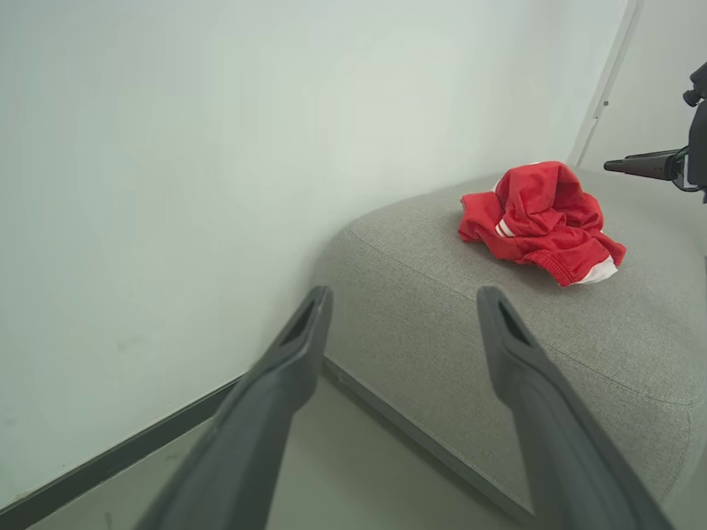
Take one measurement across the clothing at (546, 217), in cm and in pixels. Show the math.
Physical size ≈ 13.1 cm
Edge pixels: (527, 263), (568, 168)
Apparent size = sqrt((568 - 527)^2 + (263 - 168)^2) = 103 px
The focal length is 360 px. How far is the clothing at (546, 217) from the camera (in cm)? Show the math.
Distance = focal length * physical size / apparent size = 360 * 13.1 / 103 = 45.8 cm
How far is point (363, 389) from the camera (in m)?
0.58
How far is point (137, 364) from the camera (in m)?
0.47
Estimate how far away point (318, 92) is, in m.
0.48
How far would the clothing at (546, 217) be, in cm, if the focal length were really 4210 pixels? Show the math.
Distance = focal length * physical size / apparent size = 4210 * 13.1 / 103 = 535.4 cm
